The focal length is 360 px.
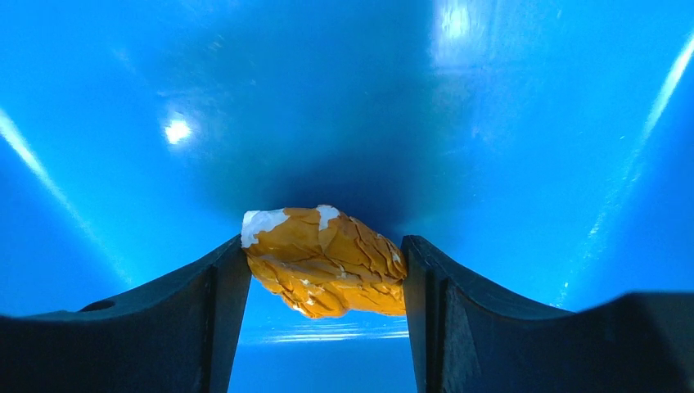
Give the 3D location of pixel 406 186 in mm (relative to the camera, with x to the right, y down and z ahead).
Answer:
(24, -6, 143)

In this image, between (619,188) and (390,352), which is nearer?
(619,188)

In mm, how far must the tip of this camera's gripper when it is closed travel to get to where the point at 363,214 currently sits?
19

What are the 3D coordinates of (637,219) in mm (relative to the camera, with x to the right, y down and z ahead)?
(120, 8, 145)

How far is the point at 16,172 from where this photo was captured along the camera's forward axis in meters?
0.135

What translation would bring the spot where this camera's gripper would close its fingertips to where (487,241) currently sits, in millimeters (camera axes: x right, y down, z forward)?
(73, 2, 15)

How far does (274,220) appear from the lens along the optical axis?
0.405 ft

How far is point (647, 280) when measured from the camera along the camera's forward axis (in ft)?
0.478

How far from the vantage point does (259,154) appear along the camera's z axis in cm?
13.3

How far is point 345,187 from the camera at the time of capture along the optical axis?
0.143 metres

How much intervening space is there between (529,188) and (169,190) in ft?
0.483

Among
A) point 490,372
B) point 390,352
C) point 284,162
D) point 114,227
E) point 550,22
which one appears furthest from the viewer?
point 390,352

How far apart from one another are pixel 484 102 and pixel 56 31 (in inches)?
5.29

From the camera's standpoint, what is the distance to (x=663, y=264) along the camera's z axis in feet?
0.455

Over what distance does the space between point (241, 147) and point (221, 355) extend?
2.79 inches

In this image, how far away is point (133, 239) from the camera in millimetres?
164

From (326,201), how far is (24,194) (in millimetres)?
120

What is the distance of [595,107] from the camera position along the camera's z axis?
120 millimetres

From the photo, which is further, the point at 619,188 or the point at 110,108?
the point at 619,188

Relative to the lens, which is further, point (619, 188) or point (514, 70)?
point (619, 188)

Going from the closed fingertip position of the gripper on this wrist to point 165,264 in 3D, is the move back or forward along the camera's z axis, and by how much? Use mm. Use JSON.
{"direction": "forward", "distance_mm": 27}

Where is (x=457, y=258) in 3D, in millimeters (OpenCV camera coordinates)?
(53, 28, 173)

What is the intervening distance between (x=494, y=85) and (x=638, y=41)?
0.138ft

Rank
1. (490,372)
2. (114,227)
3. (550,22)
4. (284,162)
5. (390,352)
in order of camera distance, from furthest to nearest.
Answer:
(390,352) → (114,227) → (284,162) → (550,22) → (490,372)

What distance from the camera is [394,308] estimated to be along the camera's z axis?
143 millimetres

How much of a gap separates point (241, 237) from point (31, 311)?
0.111 metres

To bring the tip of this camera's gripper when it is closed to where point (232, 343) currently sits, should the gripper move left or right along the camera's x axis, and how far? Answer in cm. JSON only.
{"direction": "left", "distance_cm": 3.1}
